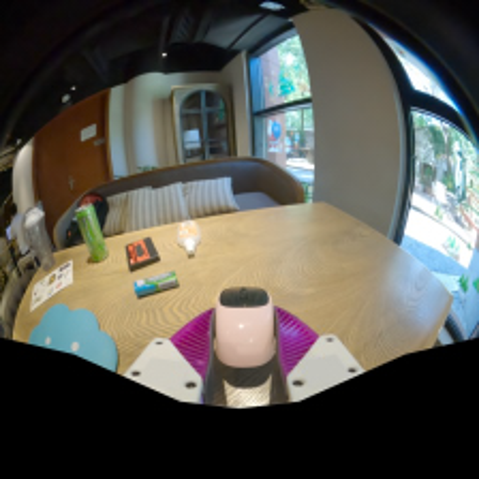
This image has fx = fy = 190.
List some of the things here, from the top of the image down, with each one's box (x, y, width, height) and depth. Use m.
brown sofa: [53, 156, 251, 94], 1.449 m
striped pillow: [184, 177, 56, 41], 1.187 m
striped pillow: [152, 182, 38, 43], 1.160 m
striped pillow: [124, 188, 34, 45], 1.067 m
striped pillow: [103, 192, 25, 45], 1.095 m
green can: [75, 203, 34, 60], 0.356 m
clear plastic bottle: [177, 220, 24, 37], 0.450 m

